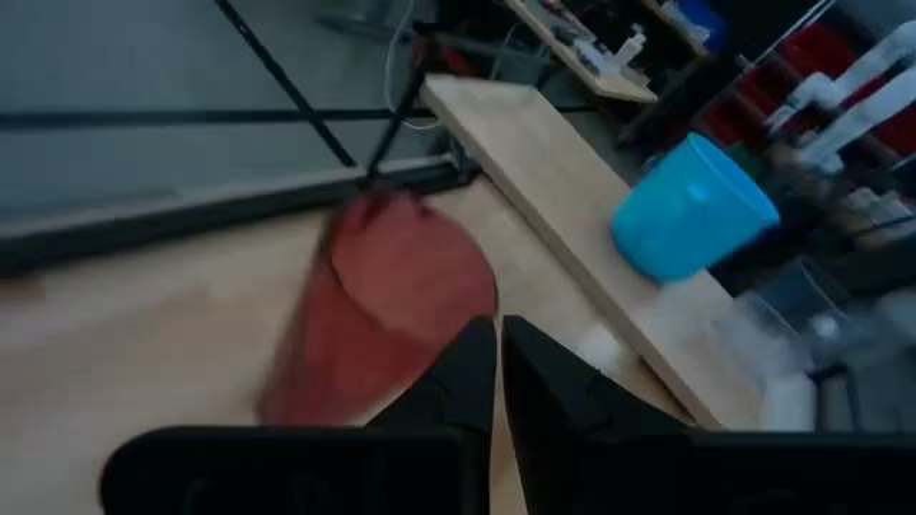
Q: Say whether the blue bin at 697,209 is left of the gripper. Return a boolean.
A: false
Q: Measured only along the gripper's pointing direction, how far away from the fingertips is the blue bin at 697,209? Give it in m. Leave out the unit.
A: 0.214
